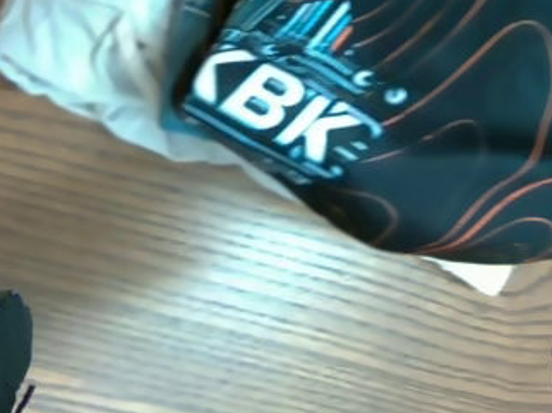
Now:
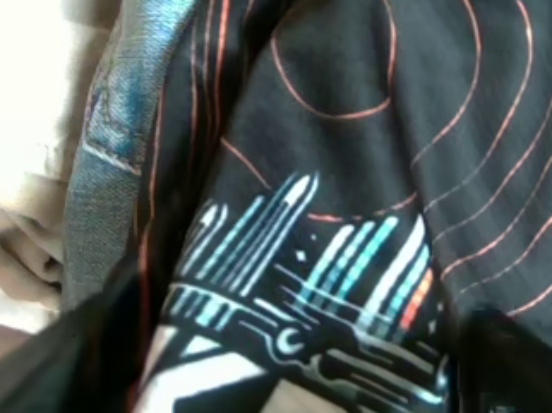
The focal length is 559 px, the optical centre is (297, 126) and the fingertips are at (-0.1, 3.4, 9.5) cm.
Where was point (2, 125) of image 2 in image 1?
[147, 0]
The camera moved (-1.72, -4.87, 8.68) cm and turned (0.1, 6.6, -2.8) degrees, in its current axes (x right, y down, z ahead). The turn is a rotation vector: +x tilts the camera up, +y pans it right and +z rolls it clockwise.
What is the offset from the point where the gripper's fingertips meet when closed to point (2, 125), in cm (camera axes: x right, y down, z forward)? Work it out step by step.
Match in image 1: (147, 0)
Lens distortion: small
With the camera's turn undone = (147, 0) rotated by (-0.1, -6.6, 2.8) degrees = (82, -13)
Shift in y = -13 - 125 = -138 px
Pixels from centre = -13 - 126 = -139 px
Depth = (focal length * move down - pixels from centre * move ahead) / shift = (559 * (-4.87) - (-139) * 8.68) / (-138) = (-2722.33 - (-1206.52)) / (-138) = -1515.81 / (-138) = 11.0 cm
Right of the camera = (x - centre x) * depth / focal length = (2 - 297) * 11.0 / 559 = -5.8 cm
Down from the camera = (y - centre y) * depth / focal length = (125 - 126) * 11.0 / 559 = 0.0 cm
Offset = (right, down, depth) - fingertips = (-5.8, 0.0, 11.0) - (-0.1, 3.4, 9.5) = (-5.7, -3.4, 1.5) cm
If I closed now, would that point be between the fingertips? no
